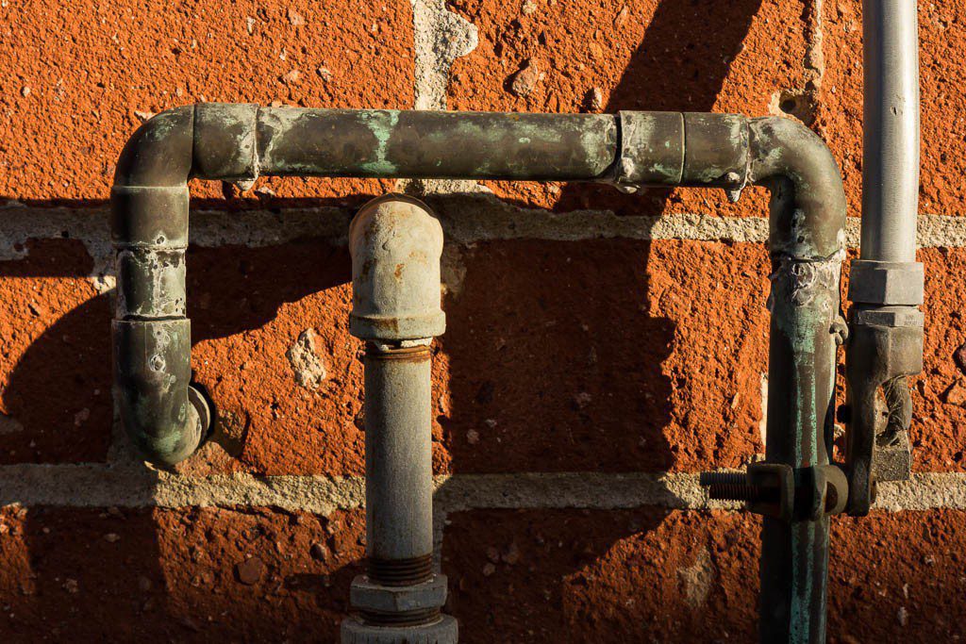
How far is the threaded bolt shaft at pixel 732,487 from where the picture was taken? ~378 mm
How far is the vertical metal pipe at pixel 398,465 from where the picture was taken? ~379 mm
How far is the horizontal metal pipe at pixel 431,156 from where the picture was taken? ~373 mm
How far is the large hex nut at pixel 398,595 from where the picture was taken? ~375 mm
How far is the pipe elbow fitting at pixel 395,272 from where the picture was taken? ~372 mm
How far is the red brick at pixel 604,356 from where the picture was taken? ~420 mm
